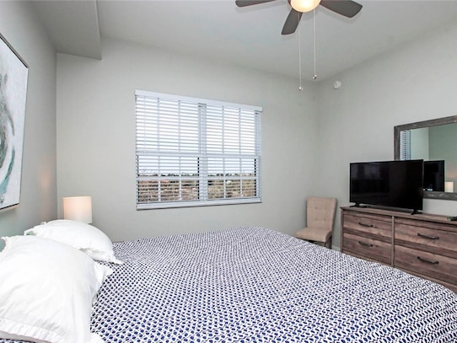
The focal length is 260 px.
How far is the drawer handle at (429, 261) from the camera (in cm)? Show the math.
Edge pixels: (416, 258), (438, 263)
Real size: about 23.1 cm
Size in pixels = sqrt((438 - 416)^2 + (263 - 258)^2) = 23 px
Distance from the camera = focal length * real size / size in pixels = 260 * 23.1 / 23 = 261.1 cm
